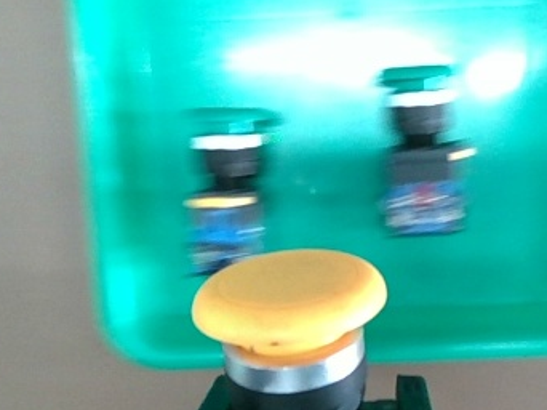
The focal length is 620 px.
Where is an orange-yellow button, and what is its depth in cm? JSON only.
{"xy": [275, 305], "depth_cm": 12.3}
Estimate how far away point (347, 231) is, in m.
0.31
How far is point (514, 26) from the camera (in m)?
0.30
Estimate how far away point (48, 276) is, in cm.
32.0
